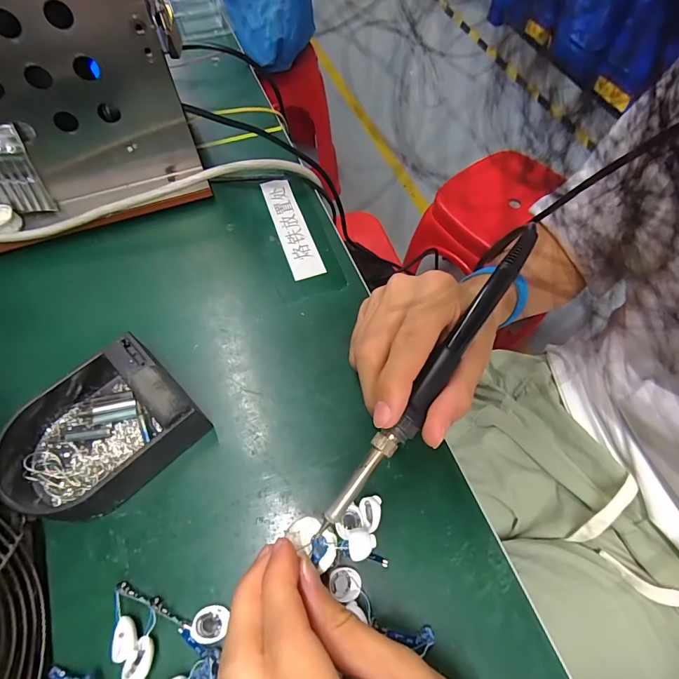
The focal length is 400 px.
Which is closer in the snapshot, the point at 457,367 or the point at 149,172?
the point at 457,367

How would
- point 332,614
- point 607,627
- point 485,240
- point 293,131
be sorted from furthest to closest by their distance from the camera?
point 293,131, point 485,240, point 607,627, point 332,614

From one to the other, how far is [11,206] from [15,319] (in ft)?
0.30

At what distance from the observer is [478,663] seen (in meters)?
0.20

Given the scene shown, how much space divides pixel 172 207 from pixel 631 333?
0.41m

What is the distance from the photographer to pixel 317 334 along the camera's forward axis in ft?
0.95

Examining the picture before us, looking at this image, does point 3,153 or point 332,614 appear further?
point 3,153

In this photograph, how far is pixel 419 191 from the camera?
1.45 m

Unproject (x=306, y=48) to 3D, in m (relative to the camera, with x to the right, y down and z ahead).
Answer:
(-0.084, -0.731, 1.007)

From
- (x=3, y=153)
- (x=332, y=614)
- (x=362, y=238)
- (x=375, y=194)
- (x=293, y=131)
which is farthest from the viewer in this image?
(x=375, y=194)

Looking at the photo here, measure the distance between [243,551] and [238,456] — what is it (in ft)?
0.17

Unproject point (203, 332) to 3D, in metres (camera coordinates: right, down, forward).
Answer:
(-0.098, -0.005, 0.291)

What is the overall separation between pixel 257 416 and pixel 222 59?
415 millimetres

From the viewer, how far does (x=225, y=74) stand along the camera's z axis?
451 millimetres

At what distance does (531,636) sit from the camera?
0.21 metres

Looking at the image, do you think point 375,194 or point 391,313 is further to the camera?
point 375,194

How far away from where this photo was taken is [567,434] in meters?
0.40

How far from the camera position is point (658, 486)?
32.8 centimetres

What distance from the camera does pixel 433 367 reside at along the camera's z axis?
0.21 m

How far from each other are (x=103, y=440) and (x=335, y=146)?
1.37 meters

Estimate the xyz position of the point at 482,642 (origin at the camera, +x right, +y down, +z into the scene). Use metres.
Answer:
(0.073, 0.155, 0.206)

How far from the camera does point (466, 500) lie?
0.24 m

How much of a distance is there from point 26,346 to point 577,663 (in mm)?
497
